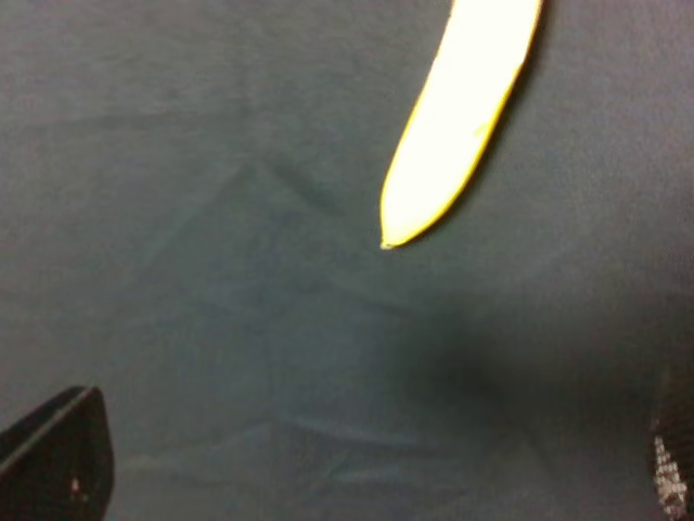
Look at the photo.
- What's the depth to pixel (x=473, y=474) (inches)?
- 12.0 inches
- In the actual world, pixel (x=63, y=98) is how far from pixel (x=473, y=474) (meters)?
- 0.248 meters
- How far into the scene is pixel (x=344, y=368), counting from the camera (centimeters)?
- 29.9 centimeters
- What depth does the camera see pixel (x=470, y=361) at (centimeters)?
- 29.6 centimeters
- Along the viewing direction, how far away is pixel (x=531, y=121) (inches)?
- 11.0 inches
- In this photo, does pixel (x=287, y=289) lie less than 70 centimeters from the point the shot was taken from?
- Yes
